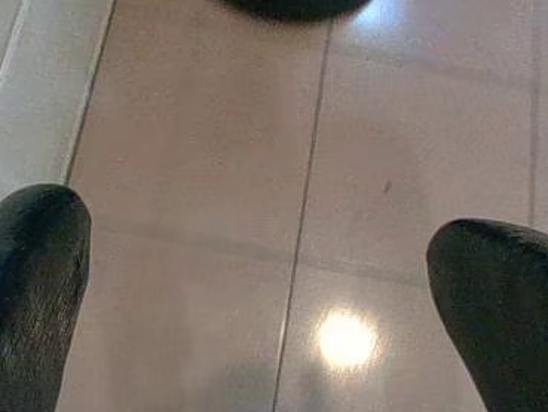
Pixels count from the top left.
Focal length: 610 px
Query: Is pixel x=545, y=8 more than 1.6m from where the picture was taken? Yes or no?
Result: No
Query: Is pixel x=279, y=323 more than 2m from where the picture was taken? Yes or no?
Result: No
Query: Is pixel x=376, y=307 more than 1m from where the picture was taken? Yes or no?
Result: No
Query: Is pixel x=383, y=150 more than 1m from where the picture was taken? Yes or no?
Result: No
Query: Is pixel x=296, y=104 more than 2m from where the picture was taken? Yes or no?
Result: No
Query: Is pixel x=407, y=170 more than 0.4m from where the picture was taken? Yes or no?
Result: Yes
